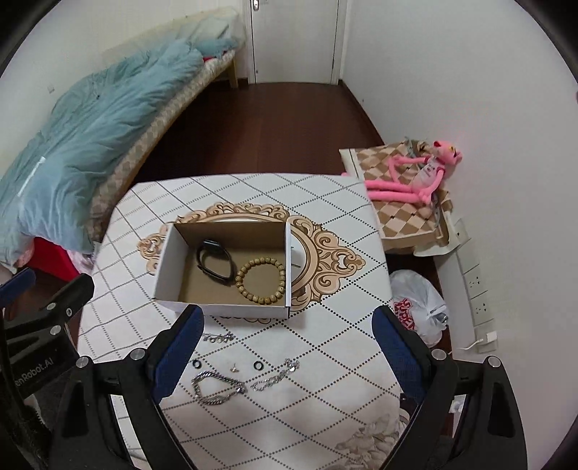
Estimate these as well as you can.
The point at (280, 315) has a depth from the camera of 280mm.
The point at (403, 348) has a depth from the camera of 75mm.
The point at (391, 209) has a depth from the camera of 693mm.
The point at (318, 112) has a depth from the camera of 1459mm.
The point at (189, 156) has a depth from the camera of 1180mm.
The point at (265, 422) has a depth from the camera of 225mm.
